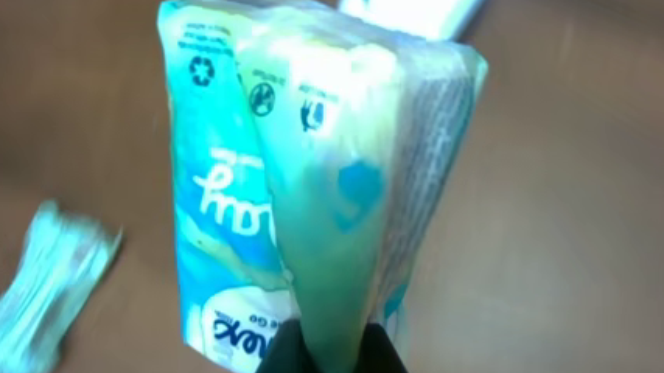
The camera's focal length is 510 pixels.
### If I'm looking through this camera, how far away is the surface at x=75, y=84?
46.3 cm

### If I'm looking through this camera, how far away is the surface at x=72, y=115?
45.3 cm

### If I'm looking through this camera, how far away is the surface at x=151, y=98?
44.9 cm

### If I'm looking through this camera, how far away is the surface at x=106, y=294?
40.4 cm

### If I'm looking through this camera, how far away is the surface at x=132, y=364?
38.7 cm

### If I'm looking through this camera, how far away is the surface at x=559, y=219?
37.8 cm

